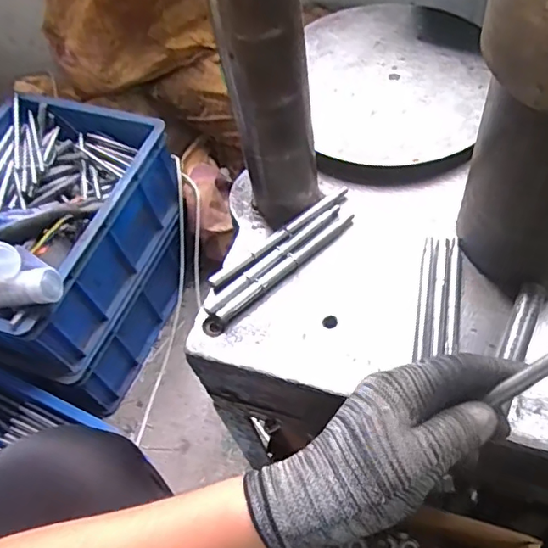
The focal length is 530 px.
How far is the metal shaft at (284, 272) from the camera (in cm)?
48.8
